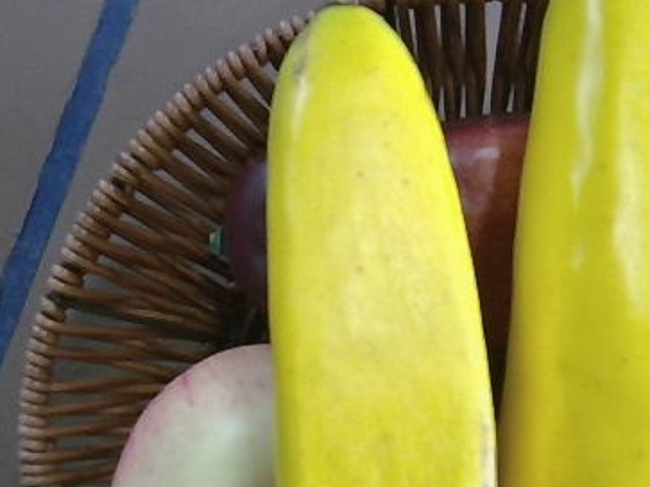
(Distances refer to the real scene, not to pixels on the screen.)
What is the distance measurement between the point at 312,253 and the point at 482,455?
0.040 metres

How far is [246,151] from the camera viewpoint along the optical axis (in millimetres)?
218

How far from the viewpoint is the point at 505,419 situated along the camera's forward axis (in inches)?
6.02

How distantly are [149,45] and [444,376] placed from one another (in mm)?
167

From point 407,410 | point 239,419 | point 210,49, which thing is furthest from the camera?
point 210,49

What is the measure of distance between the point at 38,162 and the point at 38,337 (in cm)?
6.8

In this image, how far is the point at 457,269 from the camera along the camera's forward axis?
0.129m

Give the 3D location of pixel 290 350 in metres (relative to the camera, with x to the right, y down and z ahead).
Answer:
(-0.005, 0.016, 0.127)

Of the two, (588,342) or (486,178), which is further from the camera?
(486,178)

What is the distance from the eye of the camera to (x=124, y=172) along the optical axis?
0.205 meters

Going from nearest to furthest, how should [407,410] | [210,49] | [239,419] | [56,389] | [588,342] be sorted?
[407,410], [588,342], [239,419], [56,389], [210,49]

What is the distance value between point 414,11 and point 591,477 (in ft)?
0.390

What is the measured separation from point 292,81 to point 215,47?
11.2 centimetres

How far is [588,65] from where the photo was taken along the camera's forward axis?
15.6 centimetres

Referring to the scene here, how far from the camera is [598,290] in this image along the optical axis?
142 mm

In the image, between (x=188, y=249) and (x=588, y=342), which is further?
(x=188, y=249)

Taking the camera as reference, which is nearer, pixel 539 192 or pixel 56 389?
pixel 539 192

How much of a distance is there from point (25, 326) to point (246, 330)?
7.2 centimetres

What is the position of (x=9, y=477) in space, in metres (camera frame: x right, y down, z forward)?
(-0.097, 0.072, 0.251)

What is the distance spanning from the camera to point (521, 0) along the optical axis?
20.0 centimetres

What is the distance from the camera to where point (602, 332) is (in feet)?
0.461

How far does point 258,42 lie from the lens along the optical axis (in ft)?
0.667

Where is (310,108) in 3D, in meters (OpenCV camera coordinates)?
(-0.002, -0.022, 0.139)
